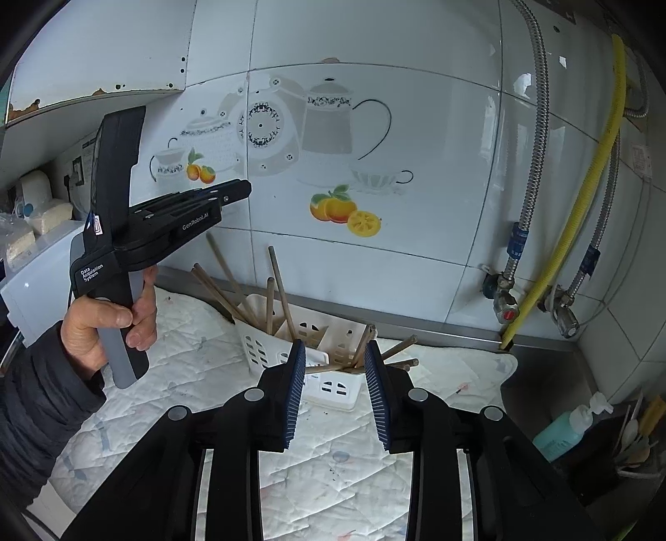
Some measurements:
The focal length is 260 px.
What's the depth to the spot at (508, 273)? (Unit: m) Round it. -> 0.28
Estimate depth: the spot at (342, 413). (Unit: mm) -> 366
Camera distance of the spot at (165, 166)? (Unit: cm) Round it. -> 35
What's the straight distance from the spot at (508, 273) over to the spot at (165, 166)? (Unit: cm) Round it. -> 57
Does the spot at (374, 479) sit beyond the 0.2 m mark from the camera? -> yep
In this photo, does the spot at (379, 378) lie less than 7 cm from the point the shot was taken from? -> nope
